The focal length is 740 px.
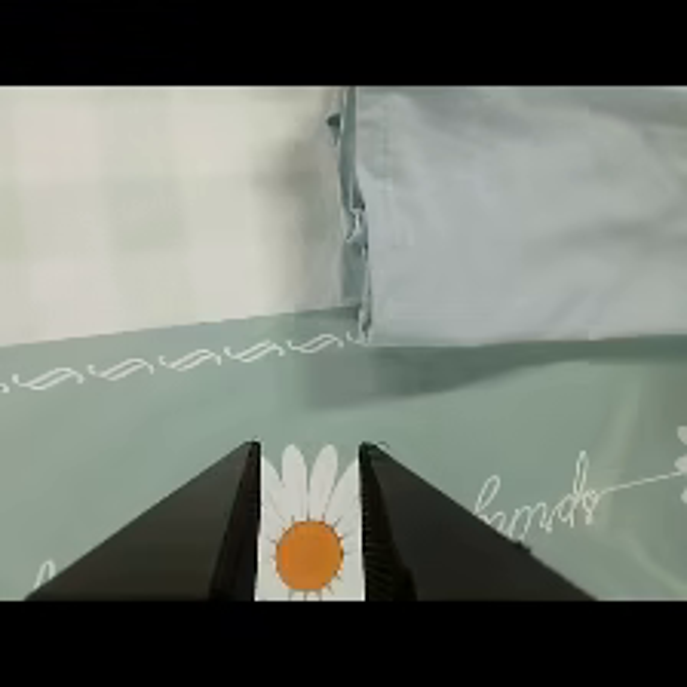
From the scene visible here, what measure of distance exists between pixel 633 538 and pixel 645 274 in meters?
0.172

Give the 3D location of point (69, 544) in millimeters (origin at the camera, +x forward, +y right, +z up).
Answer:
(357, -122, -92)

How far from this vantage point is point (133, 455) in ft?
1.213

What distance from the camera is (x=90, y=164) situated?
1.221 feet

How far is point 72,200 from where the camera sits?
1.207 ft

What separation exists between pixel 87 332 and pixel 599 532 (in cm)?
32.8

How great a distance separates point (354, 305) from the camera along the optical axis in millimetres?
417

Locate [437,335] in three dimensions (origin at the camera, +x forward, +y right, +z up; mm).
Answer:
(432, 68, 11)

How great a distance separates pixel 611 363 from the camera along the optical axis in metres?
0.472

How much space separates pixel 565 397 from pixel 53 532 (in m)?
0.305

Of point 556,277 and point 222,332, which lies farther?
point 556,277

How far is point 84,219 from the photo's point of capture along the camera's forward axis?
370 mm

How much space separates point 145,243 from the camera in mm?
379

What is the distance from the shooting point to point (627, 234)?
483mm

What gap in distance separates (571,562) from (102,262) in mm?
325

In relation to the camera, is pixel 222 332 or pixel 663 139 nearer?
pixel 222 332

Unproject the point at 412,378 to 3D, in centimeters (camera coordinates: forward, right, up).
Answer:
(42.4, 5.3, -1.4)

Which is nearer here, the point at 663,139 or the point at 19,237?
the point at 19,237

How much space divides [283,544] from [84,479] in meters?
0.108

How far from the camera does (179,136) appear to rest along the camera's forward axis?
389 mm

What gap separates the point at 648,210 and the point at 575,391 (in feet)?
0.448
